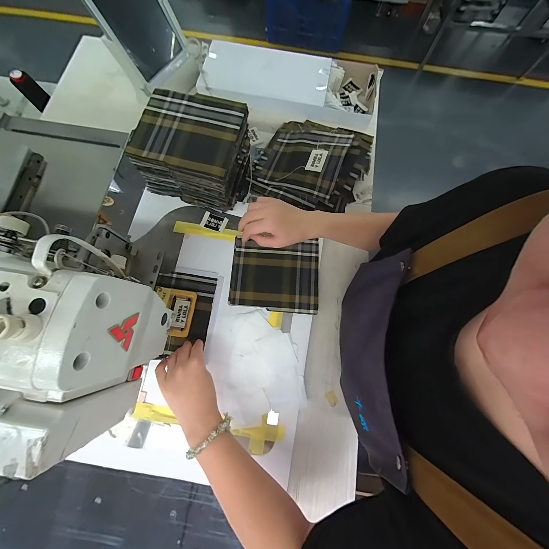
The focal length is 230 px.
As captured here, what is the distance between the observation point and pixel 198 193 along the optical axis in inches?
17.35

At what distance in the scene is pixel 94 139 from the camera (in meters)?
0.528

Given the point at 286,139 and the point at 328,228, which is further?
the point at 286,139

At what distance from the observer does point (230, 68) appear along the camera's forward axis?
61.3 cm

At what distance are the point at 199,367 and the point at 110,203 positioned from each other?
0.384m

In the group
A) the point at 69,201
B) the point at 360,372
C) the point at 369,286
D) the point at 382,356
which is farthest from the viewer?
the point at 69,201

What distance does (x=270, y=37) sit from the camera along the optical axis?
1.760m

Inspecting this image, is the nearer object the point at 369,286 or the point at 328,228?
the point at 369,286

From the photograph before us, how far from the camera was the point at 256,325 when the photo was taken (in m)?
0.429

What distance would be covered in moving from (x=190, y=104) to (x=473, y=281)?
0.479 m

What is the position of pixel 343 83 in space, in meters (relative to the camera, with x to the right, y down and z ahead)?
(0.179, -0.494, 0.598)

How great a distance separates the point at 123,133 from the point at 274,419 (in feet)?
2.263

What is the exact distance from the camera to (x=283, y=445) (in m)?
0.389

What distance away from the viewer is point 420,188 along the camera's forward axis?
66.35 inches

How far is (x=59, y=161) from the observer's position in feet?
1.669

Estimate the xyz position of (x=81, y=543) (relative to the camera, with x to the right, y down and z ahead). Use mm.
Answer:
(-292, 407, 349)

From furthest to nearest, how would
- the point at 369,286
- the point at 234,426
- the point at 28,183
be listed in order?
the point at 28,183
the point at 234,426
the point at 369,286

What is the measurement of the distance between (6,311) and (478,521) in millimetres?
375

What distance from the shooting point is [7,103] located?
689 mm

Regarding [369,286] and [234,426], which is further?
[234,426]

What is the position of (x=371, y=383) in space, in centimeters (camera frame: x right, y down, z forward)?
(11.2, 12.5, 26.6)

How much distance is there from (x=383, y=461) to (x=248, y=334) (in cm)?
25.7

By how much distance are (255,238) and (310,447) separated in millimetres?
389
